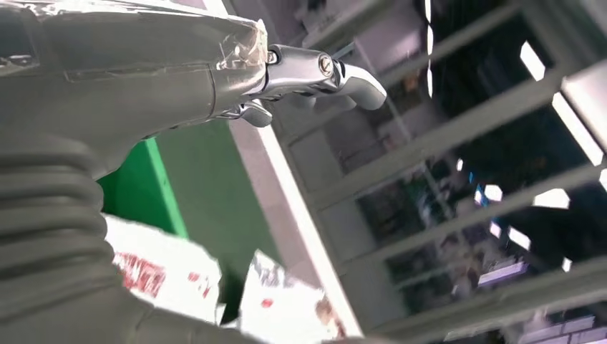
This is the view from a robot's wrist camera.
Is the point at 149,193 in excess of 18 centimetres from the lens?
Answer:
yes
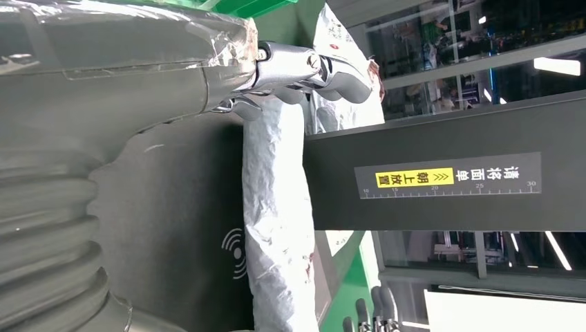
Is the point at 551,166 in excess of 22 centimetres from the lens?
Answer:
yes
